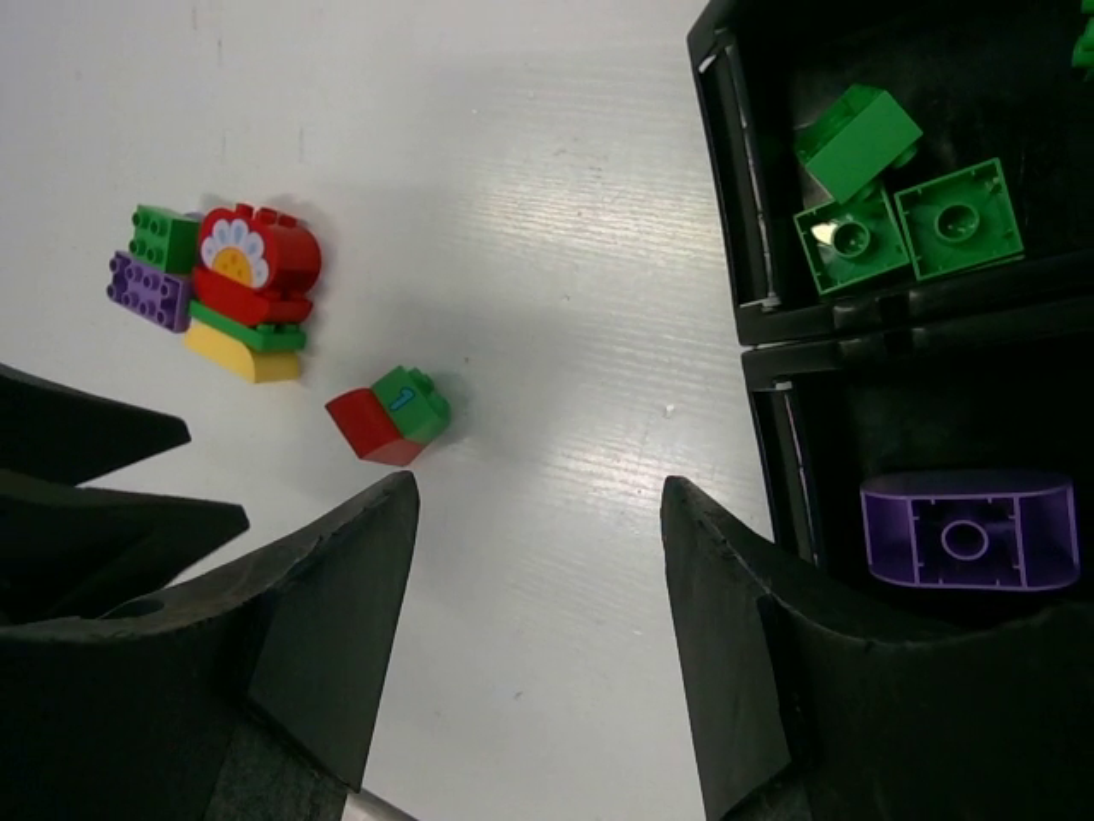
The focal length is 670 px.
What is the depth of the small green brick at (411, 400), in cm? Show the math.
Physical size ≈ 3.9 cm
Endpoints: (389, 372), (437, 434)
Size in pixels = sqrt((437 - 389)^2 + (434 - 372)^2) = 78 px
Depth = focal length * physical size / size in pixels = 670 * 3.9 / 78 = 33.5 cm
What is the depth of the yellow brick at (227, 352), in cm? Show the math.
Physical size ≈ 7.0 cm
Endpoints: (184, 338), (298, 375)
Size in pixels = sqrt((298 - 184)^2 + (375 - 338)^2) = 120 px
Depth = focal length * physical size / size in pixels = 670 * 7.0 / 120 = 39.1 cm
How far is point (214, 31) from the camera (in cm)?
39.3
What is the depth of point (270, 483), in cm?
42.0
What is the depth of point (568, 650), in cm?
33.9
